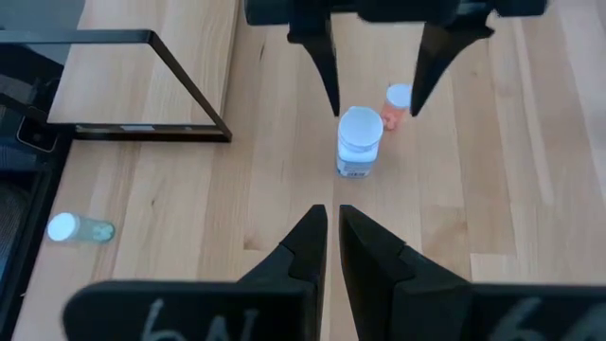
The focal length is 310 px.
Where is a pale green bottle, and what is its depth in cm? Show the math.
Pixel: (81, 228)
Opposite edges: (80, 241), (81, 216)
Size in the image = sqrt((81 - 80)^2 + (241 - 216)^2) = 25 px
Physical size: about 2.5 cm
Depth = focal length * physical size / size in the image = 310 * 2.5 / 25 = 31.0 cm
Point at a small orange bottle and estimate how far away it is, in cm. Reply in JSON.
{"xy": [397, 103], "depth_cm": 30.0}
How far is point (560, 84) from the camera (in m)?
0.362
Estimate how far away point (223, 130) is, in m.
0.342
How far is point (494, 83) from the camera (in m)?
0.369
